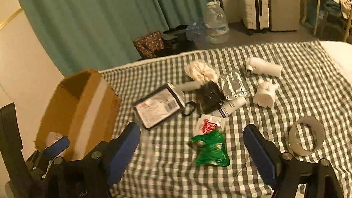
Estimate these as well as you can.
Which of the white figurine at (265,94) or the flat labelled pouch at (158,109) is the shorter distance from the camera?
white figurine
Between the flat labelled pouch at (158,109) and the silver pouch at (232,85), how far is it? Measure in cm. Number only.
19.0
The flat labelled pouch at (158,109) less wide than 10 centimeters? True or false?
True
